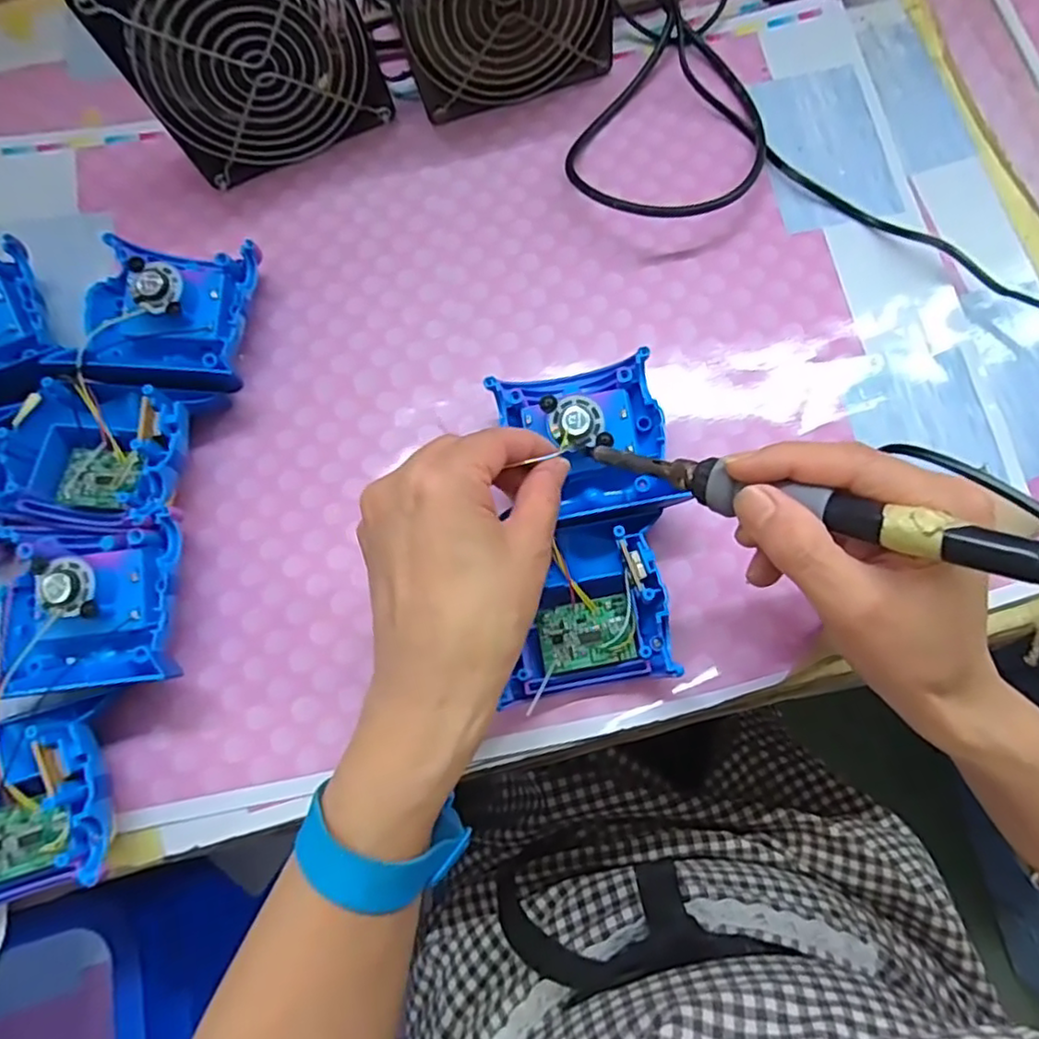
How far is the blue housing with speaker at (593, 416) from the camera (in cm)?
32.2
